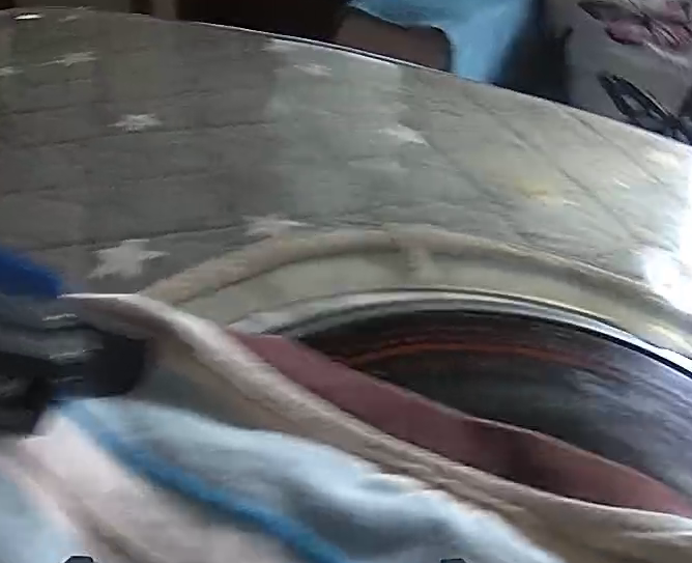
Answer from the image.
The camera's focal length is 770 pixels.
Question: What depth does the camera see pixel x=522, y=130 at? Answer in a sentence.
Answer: The camera is 16.3 inches from pixel x=522, y=130.

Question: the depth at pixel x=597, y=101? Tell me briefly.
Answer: Looks like 49.8 inches.

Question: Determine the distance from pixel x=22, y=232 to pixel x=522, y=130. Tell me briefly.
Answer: Around 10.4 inches.

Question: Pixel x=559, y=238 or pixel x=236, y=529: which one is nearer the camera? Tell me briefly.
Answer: Looks like pixel x=236, y=529.

